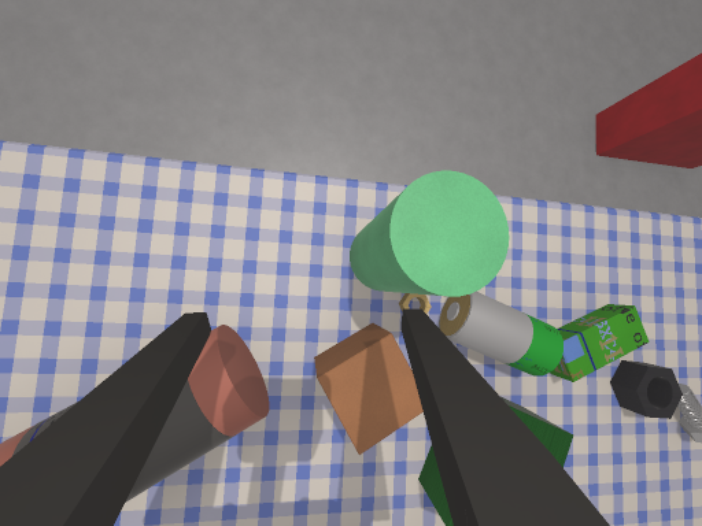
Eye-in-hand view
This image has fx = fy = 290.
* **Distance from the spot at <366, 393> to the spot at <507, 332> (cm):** 8.5
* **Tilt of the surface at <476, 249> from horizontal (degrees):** 0
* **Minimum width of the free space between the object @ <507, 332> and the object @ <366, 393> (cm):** 3.1
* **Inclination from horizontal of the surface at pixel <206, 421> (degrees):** 18
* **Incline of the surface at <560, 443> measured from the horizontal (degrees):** 0
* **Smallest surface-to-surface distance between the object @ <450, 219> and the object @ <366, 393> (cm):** 2.0
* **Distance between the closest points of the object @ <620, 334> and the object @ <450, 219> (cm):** 9.7
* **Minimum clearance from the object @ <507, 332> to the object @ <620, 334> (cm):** 0.9
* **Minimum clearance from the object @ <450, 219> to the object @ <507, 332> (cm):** 2.6
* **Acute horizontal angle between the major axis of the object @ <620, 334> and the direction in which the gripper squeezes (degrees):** 20
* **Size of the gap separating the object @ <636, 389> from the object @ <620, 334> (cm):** 1.5
